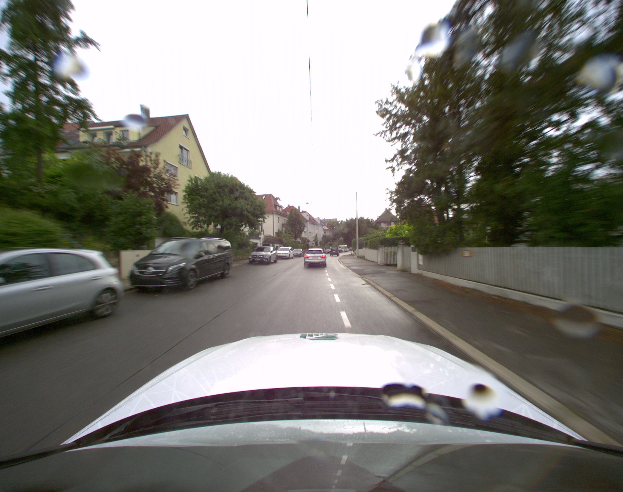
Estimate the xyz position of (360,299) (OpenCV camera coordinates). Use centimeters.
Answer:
(123, 149, 644)

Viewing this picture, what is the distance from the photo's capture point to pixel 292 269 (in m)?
15.5

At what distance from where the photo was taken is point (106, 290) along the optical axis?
514 centimetres

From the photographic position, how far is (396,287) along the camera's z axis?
7.48 metres

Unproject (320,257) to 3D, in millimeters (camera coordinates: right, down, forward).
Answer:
(378, 910, 17271)

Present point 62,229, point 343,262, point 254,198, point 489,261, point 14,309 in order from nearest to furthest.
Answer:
point 14,309 < point 489,261 < point 62,229 < point 343,262 < point 254,198

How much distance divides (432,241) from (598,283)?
4.77m

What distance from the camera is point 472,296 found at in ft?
19.6

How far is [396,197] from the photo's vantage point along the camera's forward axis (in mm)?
10515

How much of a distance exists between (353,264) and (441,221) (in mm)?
9438

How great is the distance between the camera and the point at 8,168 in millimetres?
9545

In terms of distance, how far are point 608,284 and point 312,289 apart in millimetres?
6488

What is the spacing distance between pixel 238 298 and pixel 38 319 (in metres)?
3.83

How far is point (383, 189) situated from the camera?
1086cm

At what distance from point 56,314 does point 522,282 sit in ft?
31.0

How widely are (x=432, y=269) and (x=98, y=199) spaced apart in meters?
15.3

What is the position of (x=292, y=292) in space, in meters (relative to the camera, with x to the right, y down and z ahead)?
(-0.74, 1.52, 7.53)

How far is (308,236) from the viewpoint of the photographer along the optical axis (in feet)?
241

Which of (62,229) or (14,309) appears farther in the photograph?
(62,229)

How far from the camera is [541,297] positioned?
15.9 ft

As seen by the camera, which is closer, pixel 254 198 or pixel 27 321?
pixel 27 321

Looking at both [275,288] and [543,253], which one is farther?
[275,288]

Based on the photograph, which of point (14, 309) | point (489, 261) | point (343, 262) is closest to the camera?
point (14, 309)
